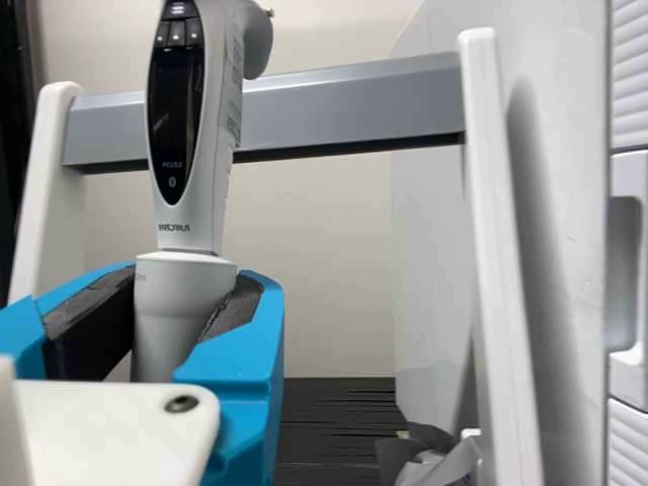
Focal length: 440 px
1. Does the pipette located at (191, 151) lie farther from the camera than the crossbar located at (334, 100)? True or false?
false
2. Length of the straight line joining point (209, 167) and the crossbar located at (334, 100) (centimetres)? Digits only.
15.6
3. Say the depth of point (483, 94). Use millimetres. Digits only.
237
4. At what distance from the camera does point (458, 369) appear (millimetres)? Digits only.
367
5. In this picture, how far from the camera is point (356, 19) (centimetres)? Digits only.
93.4
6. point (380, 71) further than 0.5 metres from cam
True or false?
false
